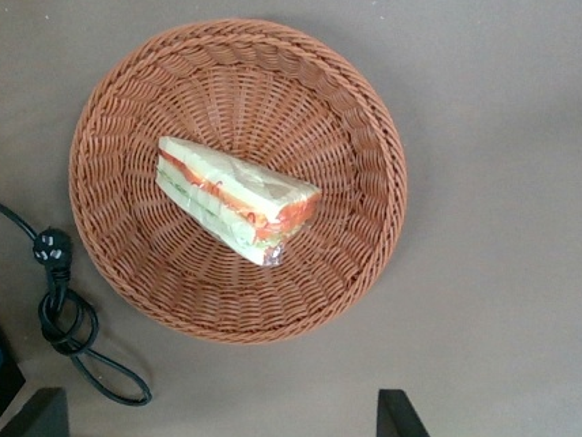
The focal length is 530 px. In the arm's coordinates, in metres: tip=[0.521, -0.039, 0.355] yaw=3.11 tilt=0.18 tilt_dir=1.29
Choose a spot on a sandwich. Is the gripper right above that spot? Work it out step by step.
Sandwich: at (235, 196)
Spot straight below the gripper: (263, 182)
Gap right in the image: about -0.021 m
Gap up in the image: about -0.008 m
Image right, in the arm's axes = (cos(yaw), sin(yaw)) = (cos(3.11), sin(3.11)) = (-1.000, 0.032)
Image up, in the arm's axes = (-sin(yaw), cos(yaw)) = (-0.032, -1.000)
Move = gap right * image right + gap up * image up = -0.021 * (-1.000, 0.032) + (-0.008) * (-0.032, -1.000) = (0.021, 0.007) m
New position = tip + move = (0.521, -0.039) + (0.021, 0.007) = (0.542, -0.032) m
Distance to move = sqrt(0.021^2 + 0.007^2) = 0.022 m
Lined up (within 0.02 m)? 0.022 >= 0.02, so no
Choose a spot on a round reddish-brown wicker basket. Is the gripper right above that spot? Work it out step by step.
Round reddish-brown wicker basket: at (120, 139)
Spot straight below the gripper: (263, 182)
Gap right in the image: about -0.132 m
Gap up in the image: about 0.021 m
Image right, in the arm's axes = (cos(yaw), sin(yaw)) = (cos(3.11), sin(3.11)) = (-1.000, 0.032)
Image up, in the arm's axes = (-sin(yaw), cos(yaw)) = (-0.032, -1.000)
Move = gap right * image right + gap up * image up = -0.132 * (-1.000, 0.032) + 0.021 * (-0.032, -1.000) = (0.131, -0.025) m
New position = tip + move = (0.521, -0.039) + (0.131, -0.025) = (0.652, -0.064) m
Distance to move = sqrt(0.131^2 + (-0.025)^2) = 0.133 m
Lined up (within 0.02 m)? 0.133 >= 0.02, so no
